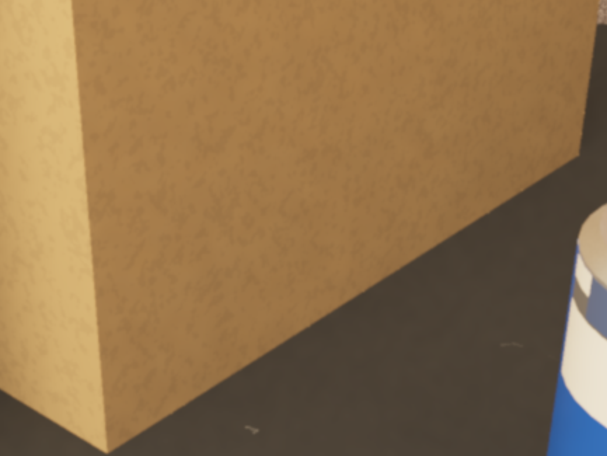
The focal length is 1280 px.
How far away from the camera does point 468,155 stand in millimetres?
528

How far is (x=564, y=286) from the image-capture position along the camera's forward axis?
503 mm

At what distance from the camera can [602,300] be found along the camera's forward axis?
10.80 inches

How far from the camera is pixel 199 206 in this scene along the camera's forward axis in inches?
15.89

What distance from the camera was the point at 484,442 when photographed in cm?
41.5

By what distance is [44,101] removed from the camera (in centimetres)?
35.9
